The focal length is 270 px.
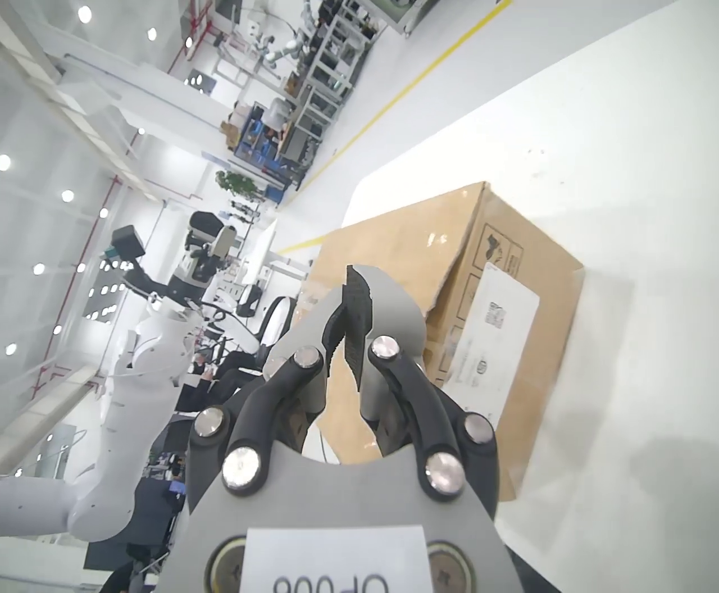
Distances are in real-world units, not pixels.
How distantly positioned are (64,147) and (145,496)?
6282 millimetres

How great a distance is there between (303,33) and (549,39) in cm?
438.8

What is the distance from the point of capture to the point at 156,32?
4.74 meters

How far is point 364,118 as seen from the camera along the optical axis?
311.6 centimetres

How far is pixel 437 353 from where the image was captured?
7.04 inches

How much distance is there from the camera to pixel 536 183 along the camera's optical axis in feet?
1.06

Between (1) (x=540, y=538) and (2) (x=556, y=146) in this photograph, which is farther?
(2) (x=556, y=146)

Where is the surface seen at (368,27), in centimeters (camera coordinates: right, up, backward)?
(33.2, 422.9, -408.6)

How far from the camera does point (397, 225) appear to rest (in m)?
0.27

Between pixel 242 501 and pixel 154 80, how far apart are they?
21.614ft

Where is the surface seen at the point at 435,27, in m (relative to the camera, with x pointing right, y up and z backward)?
(0.787, 2.352, -2.238)

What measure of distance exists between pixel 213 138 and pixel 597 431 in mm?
6176

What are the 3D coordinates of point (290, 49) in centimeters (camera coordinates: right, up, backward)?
(-91.4, 375.1, -400.3)

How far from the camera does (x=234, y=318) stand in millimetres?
2186

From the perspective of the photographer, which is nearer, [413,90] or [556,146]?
[556,146]

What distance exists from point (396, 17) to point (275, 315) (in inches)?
134.02

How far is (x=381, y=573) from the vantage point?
43mm

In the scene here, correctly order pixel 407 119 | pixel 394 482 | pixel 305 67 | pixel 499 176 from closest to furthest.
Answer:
pixel 394 482
pixel 499 176
pixel 407 119
pixel 305 67

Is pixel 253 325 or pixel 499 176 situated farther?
pixel 253 325

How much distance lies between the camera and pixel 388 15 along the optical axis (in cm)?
270.3

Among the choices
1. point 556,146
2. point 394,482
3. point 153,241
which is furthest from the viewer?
point 153,241

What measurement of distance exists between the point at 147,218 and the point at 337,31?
222.54 inches

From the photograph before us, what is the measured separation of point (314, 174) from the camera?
14.028 feet
